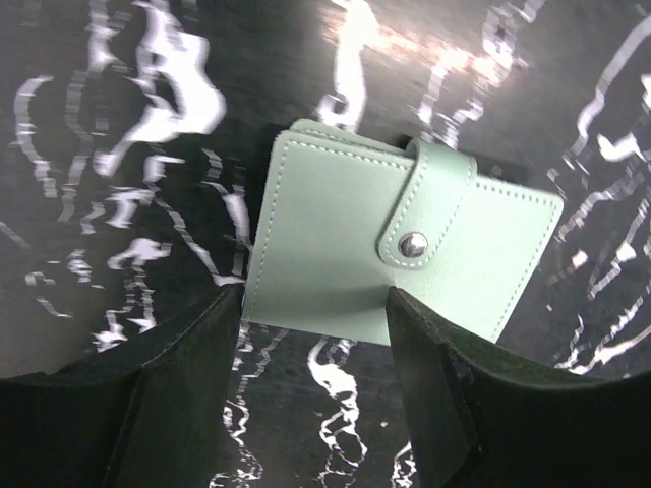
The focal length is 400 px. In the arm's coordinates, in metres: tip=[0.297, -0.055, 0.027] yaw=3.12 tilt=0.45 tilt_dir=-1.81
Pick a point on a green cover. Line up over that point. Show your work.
Green cover: pixel (344, 193)
Where the gripper would land: (313, 295)
Error right in the image ≈ 0.010 m
Error up in the image ≈ 0.041 m
Image right, in the arm's axes = (cos(yaw), sin(yaw)) = (cos(3.12), sin(3.12)) = (-1.000, 0.022)
Image up, in the arm's axes = (-sin(yaw), cos(yaw)) = (-0.022, -1.000)
Move = error right × image right + error up × image up = 0.010 × (-1.000, 0.022) + 0.041 × (-0.022, -1.000) = (-0.011, -0.041) m
Goal = tip + move = (0.297, -0.055) + (-0.011, -0.041) = (0.286, -0.096) m
Length of the move = √((-0.011)² + (-0.041)²) = 0.042 m
Already lined up (within 0.02 m)? 0.042 ≥ 0.02, so no
